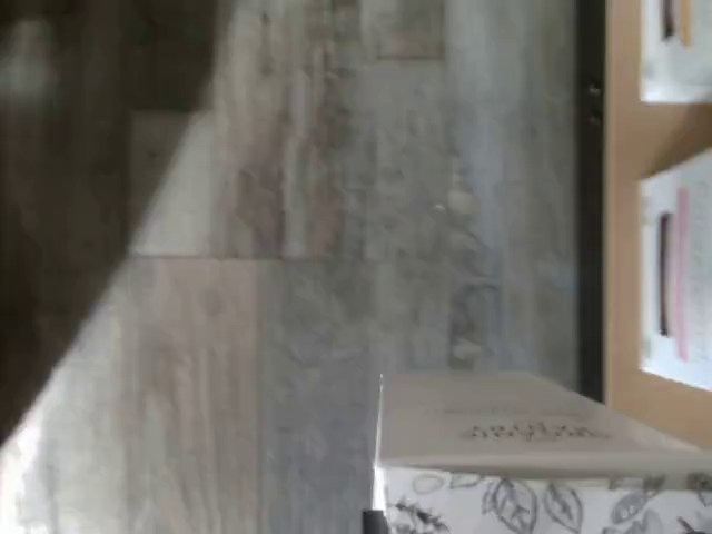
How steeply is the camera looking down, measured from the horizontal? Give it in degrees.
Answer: about 88°
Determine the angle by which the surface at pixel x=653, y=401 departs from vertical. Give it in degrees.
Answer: about 89°
